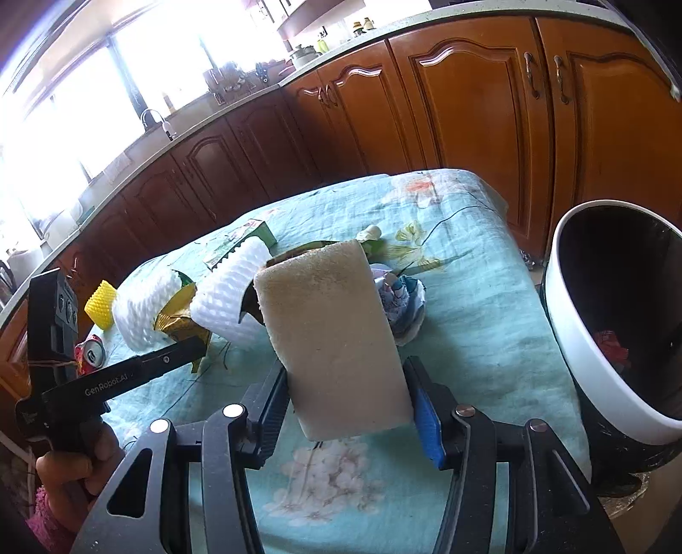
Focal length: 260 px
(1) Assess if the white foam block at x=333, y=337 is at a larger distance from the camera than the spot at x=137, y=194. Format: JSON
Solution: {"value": false}
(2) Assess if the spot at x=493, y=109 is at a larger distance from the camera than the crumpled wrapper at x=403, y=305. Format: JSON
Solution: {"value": true}
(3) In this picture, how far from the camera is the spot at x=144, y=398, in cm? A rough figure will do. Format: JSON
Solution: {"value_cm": 20}
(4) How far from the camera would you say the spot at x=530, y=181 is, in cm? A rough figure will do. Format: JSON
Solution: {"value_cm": 50}
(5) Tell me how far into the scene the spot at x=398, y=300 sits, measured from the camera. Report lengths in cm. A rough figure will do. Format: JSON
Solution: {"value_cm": 15}
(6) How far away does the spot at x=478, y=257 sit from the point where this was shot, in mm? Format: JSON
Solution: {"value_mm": 172}
